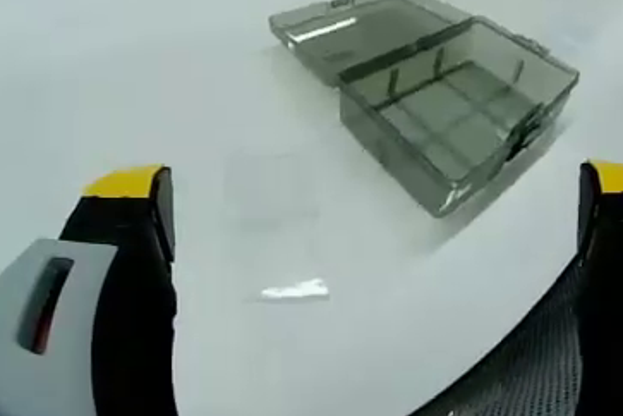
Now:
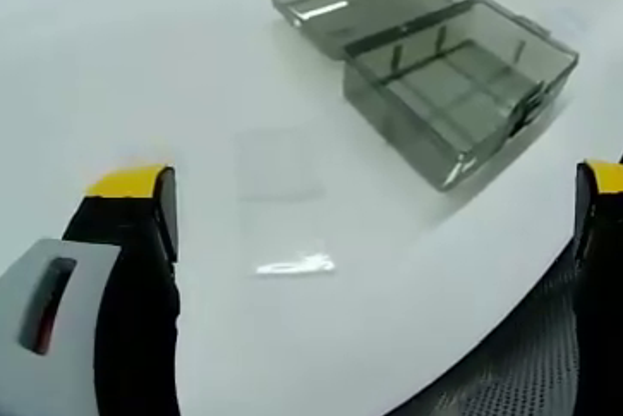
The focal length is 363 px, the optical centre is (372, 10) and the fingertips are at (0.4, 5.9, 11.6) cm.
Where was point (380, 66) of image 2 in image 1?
[374, 92]
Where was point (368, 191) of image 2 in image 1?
[362, 217]
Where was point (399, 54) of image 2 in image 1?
[395, 78]
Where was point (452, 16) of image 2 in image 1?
[450, 37]
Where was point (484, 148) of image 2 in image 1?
[481, 173]
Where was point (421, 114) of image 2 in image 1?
[415, 140]
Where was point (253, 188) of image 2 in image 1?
[249, 213]
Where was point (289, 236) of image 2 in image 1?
[284, 261]
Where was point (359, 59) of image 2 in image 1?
[353, 86]
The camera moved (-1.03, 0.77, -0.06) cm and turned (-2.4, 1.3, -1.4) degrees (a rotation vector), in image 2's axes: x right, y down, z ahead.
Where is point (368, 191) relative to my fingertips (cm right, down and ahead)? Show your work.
In image 1: (362, 217)
Lens distortion: significant, but it mostly cancels in the depth
Without the rotation = (362, 217) rotated by (2.4, -1.3, 1.4) degrees = (349, 197)
Disparity in x = 349 - 368 = -19 px
Pixels from centre = 349 - 372 = -23 px
Depth = (focal length * move right - pixels from centre * move ahead) / disparity = (363 * (-1.03) - (-23) * (-0.06)) / (-19) = (-373.89 - 1.38) / (-19) = -375.27 / (-19) = 19.8 cm
Right of the camera ~ -0.3 cm
Down from the camera ~ 10.9 cm
From the fingertips = (right, down, depth) - fingertips = (-0.3, 10.9, 19.8) - (0.4, 5.9, 11.6) = (-0.7, 5.0, 8.2) cm
Would the fingertips close on that exact spot? no
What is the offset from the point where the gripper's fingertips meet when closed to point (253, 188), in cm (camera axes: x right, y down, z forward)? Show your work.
In image 1: (249, 213)
Lens distortion: too large to triangulate
Estimated depth ~ 19.1 cm
Right of the camera ~ -7.2 cm
Down from the camera ~ 10.7 cm
From the fingertips = (right, down, depth) - fingertips = (-7.2, 10.7, 19.1) - (0.4, 5.9, 11.6) = (-7.6, 4.8, 7.5) cm
Would the fingertips close on that exact spot? no
